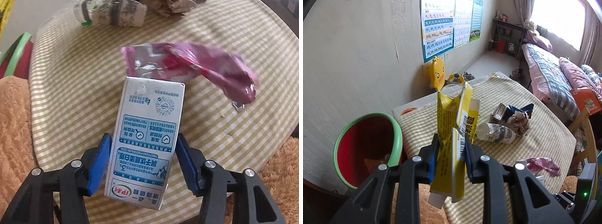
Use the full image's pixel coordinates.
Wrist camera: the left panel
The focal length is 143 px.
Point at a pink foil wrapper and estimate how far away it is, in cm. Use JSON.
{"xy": [200, 69], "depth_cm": 11.8}
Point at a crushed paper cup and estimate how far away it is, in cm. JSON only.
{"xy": [115, 12], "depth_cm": 17.6}
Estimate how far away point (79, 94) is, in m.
0.186
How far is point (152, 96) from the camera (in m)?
0.111
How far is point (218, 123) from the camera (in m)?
0.140
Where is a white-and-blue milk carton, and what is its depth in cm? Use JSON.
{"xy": [147, 138], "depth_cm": 10.5}
